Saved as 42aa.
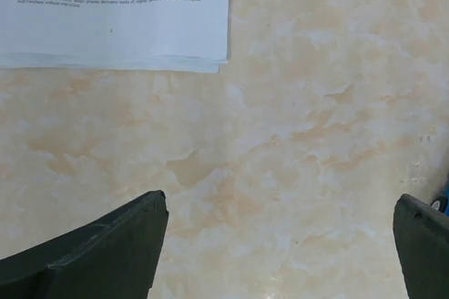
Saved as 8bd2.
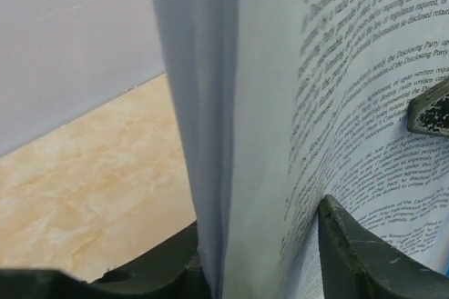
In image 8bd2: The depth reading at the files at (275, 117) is 8.7 centimeters.
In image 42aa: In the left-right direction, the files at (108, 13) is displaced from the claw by 14.8 centimeters to the left.
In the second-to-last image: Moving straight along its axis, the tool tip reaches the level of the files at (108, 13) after 23.6 centimeters.
